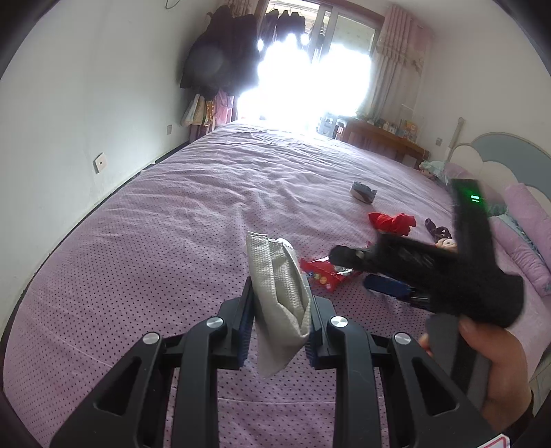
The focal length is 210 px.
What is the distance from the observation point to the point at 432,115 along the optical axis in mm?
1693

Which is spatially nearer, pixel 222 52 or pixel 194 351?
pixel 194 351

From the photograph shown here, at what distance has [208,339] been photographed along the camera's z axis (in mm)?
67

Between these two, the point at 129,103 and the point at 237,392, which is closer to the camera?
the point at 237,392

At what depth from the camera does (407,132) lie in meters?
2.043

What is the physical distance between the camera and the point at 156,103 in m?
1.240

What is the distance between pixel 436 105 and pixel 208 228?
2732 millimetres

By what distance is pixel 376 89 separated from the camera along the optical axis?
187.0 centimetres

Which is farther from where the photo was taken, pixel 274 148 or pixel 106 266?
pixel 274 148

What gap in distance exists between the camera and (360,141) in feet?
7.009

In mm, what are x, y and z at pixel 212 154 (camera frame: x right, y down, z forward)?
(-162, -193, 496)

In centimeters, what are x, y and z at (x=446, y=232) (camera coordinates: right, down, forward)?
(37.9, 0.5, 36.3)

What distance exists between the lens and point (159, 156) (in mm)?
1604

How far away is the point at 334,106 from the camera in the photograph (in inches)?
86.44

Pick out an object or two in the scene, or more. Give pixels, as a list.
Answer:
- crumpled grey tissue (279, 293)

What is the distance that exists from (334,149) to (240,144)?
0.548 metres

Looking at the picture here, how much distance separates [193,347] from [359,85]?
2.867 m

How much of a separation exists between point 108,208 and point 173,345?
265mm
